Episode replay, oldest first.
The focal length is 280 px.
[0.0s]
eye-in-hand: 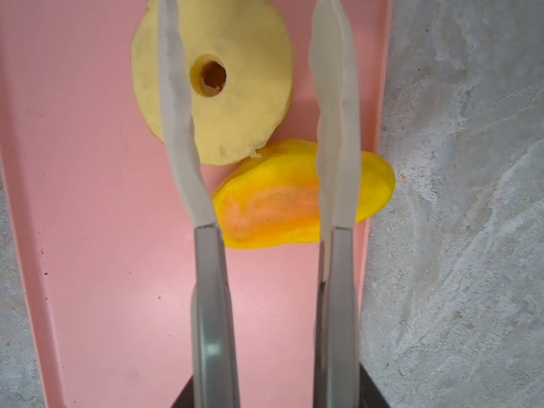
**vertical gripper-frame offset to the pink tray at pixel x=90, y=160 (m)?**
Up 0.03 metres.

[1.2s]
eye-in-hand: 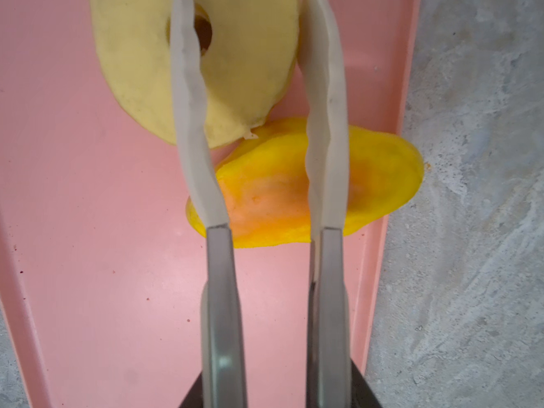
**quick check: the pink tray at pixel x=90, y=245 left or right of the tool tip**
Left.

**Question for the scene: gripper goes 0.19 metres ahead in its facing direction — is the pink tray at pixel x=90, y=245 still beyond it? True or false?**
False.

